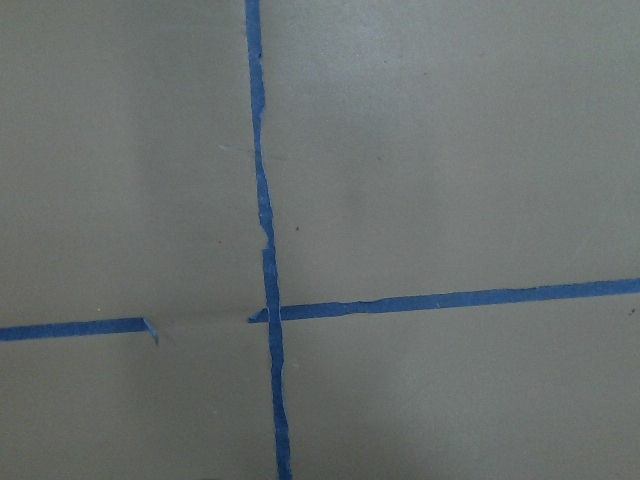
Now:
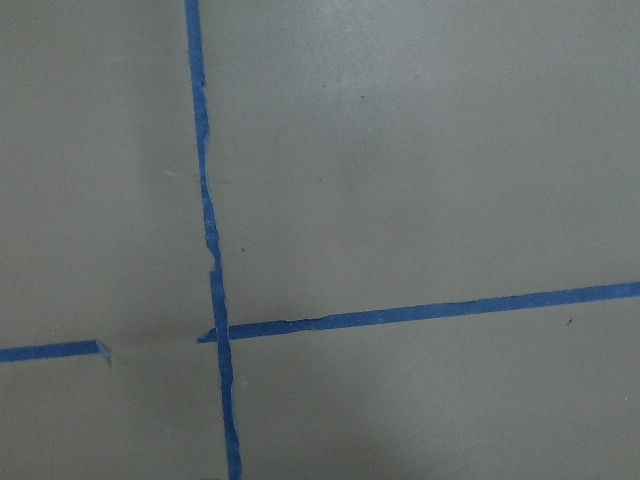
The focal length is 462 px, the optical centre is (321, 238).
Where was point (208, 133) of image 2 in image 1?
[264, 107]
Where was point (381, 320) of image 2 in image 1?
[438, 305]
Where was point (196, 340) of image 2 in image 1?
[247, 320]
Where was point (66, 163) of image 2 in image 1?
[116, 134]
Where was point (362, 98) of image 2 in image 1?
[425, 75]
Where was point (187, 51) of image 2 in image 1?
[244, 22]
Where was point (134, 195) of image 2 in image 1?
[186, 169]
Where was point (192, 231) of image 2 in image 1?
[245, 208]
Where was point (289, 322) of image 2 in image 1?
[343, 304]
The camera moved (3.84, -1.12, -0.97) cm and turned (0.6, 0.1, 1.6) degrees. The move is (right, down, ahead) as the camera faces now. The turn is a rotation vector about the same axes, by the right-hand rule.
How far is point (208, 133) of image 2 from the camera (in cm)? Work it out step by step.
Same point in image 1: (264, 107)
Lens distortion: small
Without the rotation = (264, 107) rotated by (-0.6, -0.1, -1.6) degrees = (260, 114)
Shift in x = 260 − 208 = 52 px
Pixels from centre = 260 − 321 = -61 px
Depth = (focal length × move right − pixels from centre × move ahead) ÷ shift = (462 × 3.84 − (-61) × (-0.97)) ÷ 52 = (1774.08 − 59.17) ÷ 52 = 1714.91 ÷ 52 = 33.0 cm
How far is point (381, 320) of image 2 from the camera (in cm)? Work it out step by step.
Same point in image 1: (438, 305)
Lens distortion: small
Without the rotation = (438, 305) rotated by (-0.6, -0.1, -1.6) degrees = (439, 307)
Shift in x = 439 − 381 = 58 px
Pixels from centre = 439 − 321 = 118 px
Depth = (focal length × move right − pixels from centre × move ahead) ÷ shift = (462 × 3.84 − 118 × (-0.97)) ÷ 58 = (1774.08 − (-114.46)) ÷ 58 = 1888.54 ÷ 58 = 32.6 cm
